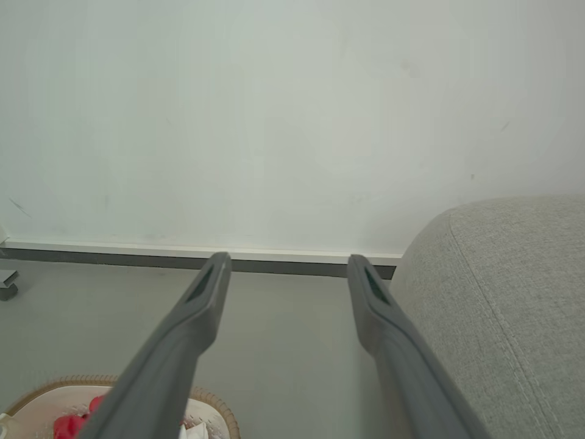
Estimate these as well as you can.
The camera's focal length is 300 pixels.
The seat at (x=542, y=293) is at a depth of 7.8 inches.
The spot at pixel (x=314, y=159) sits 22.2 inches from the camera.
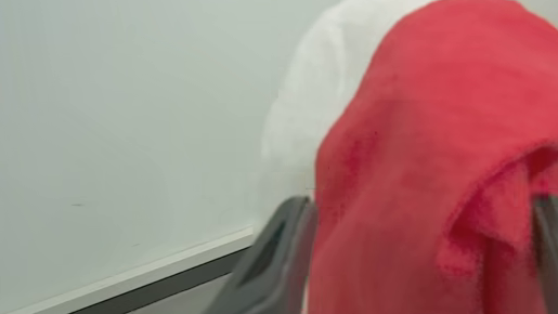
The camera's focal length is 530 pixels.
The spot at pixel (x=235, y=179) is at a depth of 30.6 inches.
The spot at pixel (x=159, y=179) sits 28.6 inches from the camera.
